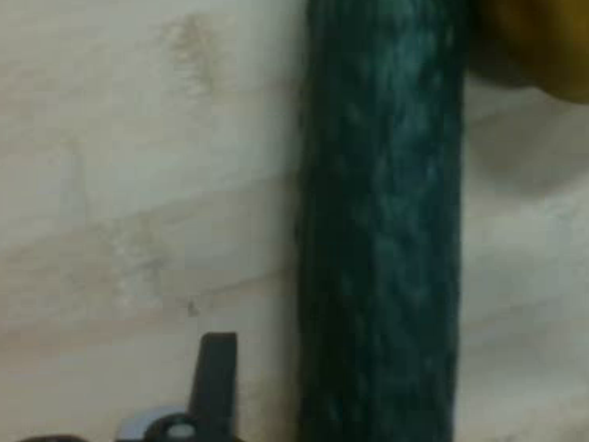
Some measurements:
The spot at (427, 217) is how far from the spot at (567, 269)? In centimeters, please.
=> 5.3 cm
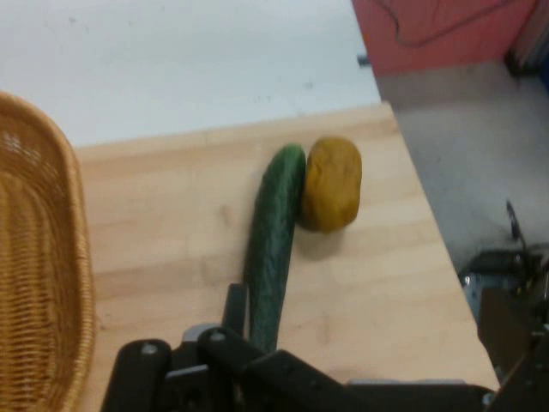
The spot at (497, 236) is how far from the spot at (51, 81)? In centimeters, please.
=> 112.7 cm
